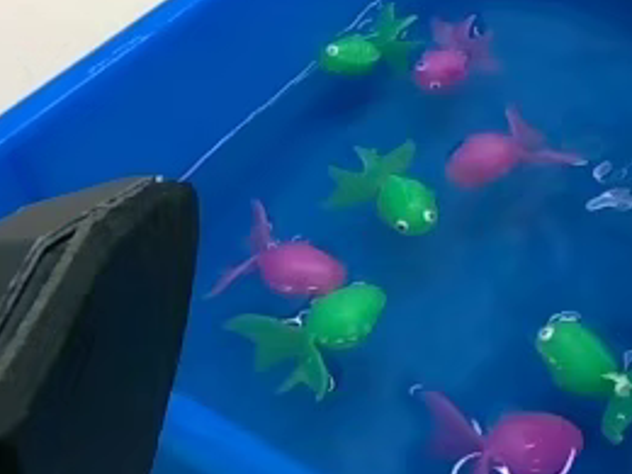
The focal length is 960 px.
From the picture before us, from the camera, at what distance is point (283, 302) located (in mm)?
276

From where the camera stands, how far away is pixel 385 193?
0.298 metres

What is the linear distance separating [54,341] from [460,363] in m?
0.196

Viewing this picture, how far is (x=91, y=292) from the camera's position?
0.241 ft

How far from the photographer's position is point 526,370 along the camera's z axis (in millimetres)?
250

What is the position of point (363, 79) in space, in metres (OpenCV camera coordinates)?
(0.016, -0.057, 0.340)

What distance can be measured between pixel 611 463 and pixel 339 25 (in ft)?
0.589

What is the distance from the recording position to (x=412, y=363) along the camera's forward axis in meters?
0.257

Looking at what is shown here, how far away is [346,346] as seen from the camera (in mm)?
262

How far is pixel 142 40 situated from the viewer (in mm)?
264

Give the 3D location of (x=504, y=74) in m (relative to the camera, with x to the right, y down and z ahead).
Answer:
(0.067, -0.060, 0.339)

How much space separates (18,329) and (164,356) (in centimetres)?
2.5

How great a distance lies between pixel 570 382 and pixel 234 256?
0.107 metres

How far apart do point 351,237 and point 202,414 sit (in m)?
0.112

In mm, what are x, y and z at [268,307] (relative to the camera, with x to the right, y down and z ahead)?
(-13, 19, 275)

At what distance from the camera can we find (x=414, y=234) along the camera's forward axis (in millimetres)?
290

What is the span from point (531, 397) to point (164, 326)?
0.554 feet

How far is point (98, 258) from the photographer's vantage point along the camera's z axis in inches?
2.99
